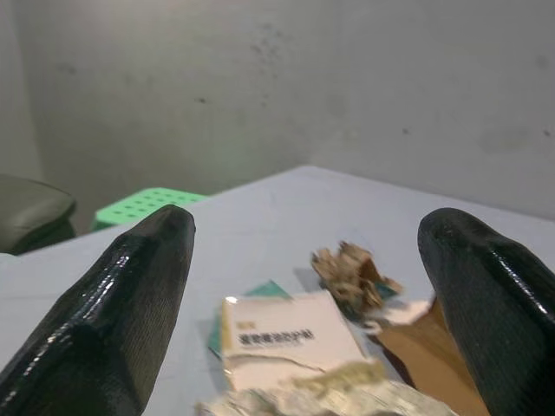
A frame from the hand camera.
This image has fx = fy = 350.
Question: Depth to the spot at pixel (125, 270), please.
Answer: around 6 cm

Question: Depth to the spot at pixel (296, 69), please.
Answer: around 85 cm

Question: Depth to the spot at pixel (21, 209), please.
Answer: around 86 cm

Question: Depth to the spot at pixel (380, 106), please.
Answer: around 83 cm

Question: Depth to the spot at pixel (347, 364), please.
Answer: around 22 cm

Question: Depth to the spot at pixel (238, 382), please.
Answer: around 22 cm

